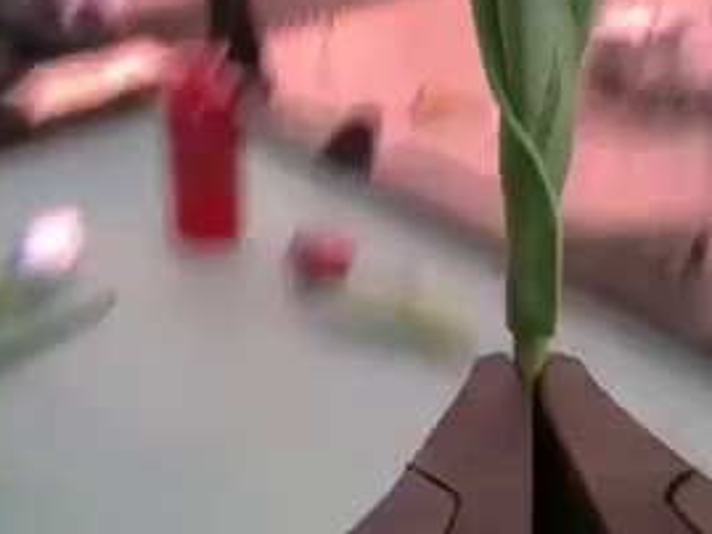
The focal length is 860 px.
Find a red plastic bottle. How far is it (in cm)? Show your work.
Pixel: (205, 104)
Edge pixels: (203, 56), (203, 249)
Apparent size = 249 − 56 = 193 px
Real size ≈ 13.7 cm
Depth = focal length × real size ÷ apparent size = 860 × 13.7 ÷ 193 = 61.0 cm
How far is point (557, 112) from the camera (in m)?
0.111
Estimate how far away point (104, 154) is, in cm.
73.0
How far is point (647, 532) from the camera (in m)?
0.064
